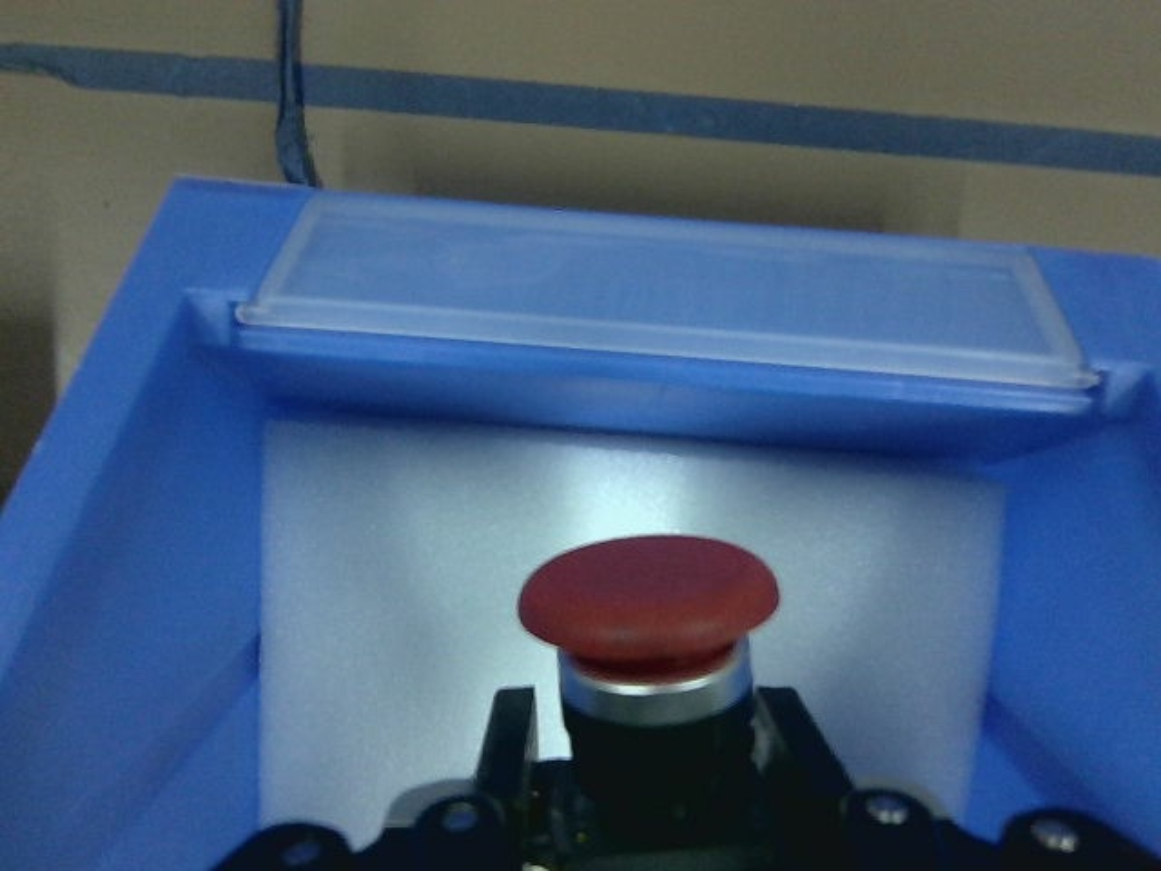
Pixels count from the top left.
For the longest reach from an image edge to the white foam, should the arm enter from the left or right edge? right
In a re-render with exponential distance fog, which would show weaker contrast, the white foam or the red button at (x=659, y=606)? the white foam
If the photo is flipped horizontally, on which side of the red button at (x=659, y=606) would the white foam appear: left or right? right
Which of the white foam or the red button at (x=659, y=606) could a straight wire from the camera reach only using the longer length? the white foam
